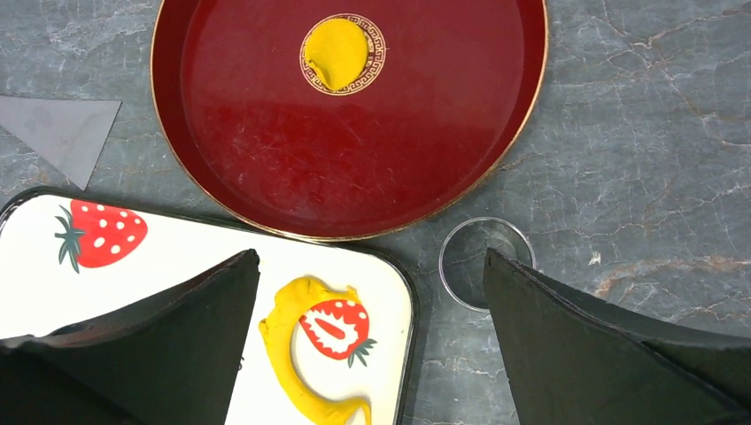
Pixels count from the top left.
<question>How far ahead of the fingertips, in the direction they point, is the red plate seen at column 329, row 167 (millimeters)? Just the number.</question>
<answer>133</answer>
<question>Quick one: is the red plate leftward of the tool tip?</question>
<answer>Yes.</answer>
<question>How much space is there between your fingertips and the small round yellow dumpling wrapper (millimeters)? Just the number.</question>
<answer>210</answer>
